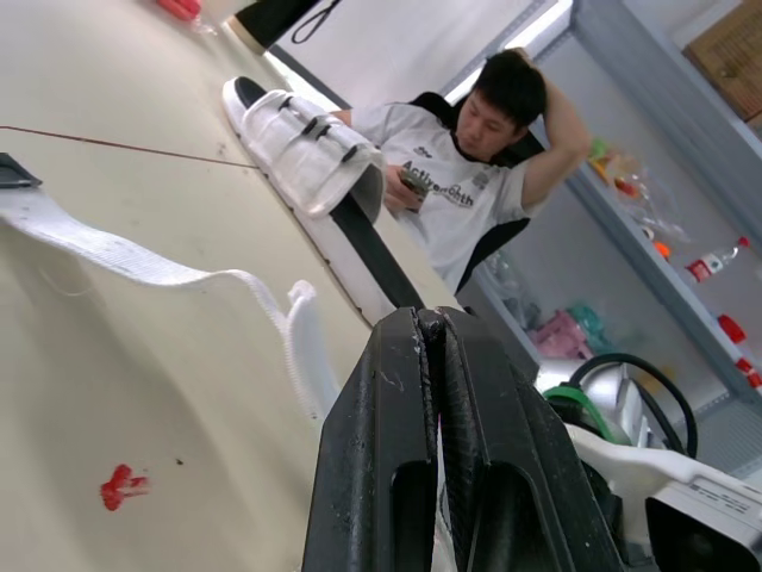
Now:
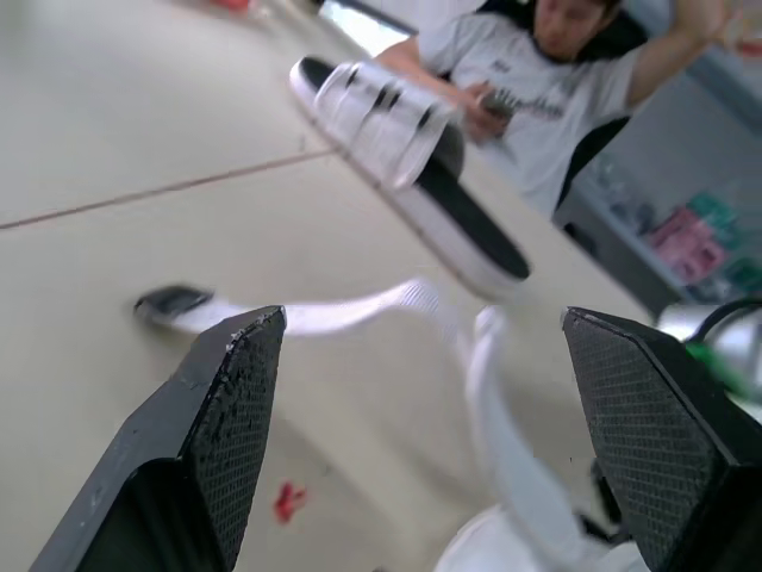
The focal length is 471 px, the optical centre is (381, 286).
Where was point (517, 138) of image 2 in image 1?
[430, 217]
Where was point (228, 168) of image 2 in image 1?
[135, 142]
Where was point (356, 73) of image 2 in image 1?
[290, 99]
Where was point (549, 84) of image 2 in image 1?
[464, 175]
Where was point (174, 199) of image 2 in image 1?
[63, 146]
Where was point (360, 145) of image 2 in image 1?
[281, 167]
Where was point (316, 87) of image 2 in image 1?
[247, 105]
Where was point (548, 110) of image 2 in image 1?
[461, 197]
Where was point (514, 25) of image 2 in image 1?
[439, 123]
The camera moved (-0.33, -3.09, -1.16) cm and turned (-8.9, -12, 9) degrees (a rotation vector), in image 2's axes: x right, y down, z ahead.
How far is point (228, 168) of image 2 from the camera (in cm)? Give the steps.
Same point in image 1: (135, 142)
Lens distortion: small
With the camera's turn undone = (135, 142) rotated by (8.9, 12, -9) degrees = (217, 107)
Parallax in y = 107 - 168 = -61 px
Pixels from centre = 107 - 286 = -179 px
Depth = (focal length · move down - pixels from centre · move ahead) / parallax = (471 · (-3.09) - (-179) · (-1.16)) / (-61) = (-1455.39 - 207.64) / (-61) = -1663.03 / (-61) = 27.3 cm
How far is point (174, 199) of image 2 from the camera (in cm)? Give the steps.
Same point in image 1: (63, 146)
Lens distortion: small
With the camera's turn undone = (63, 146) rotated by (8.9, 12, -9) degrees = (158, 125)
Parallax in y = 125 - 199 = -74 px
Pixels from centre = 125 - 286 = -161 px
Depth = (focal length · move down - pixels from centre · move ahead) / parallax = (471 · (-3.09) - (-161) · (-1.16)) / (-74) = (-1455.39 - 186.76) / (-74) = -1642.15 / (-74) = 22.2 cm
